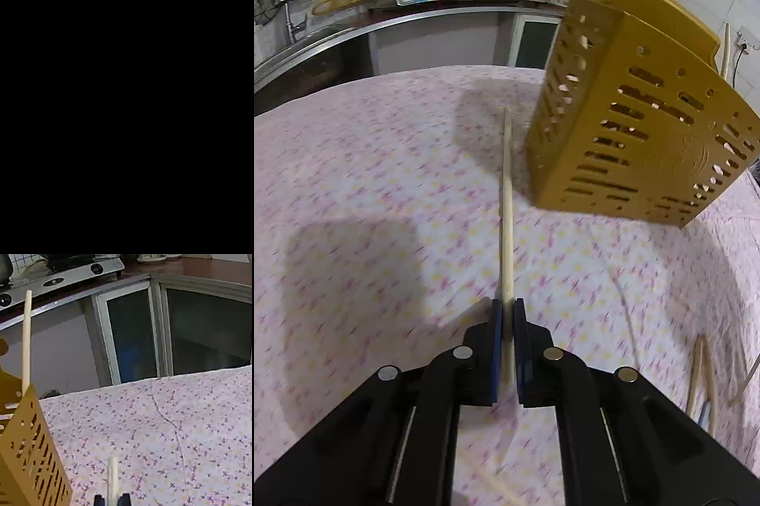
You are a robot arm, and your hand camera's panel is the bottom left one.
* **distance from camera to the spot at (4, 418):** 0.24 meters
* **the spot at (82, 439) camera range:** 0.32 meters
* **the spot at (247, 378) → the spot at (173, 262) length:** 1.26 meters
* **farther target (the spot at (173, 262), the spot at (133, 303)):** The spot at (173, 262)
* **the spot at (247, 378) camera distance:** 0.39 meters
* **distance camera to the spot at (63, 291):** 1.07 meters
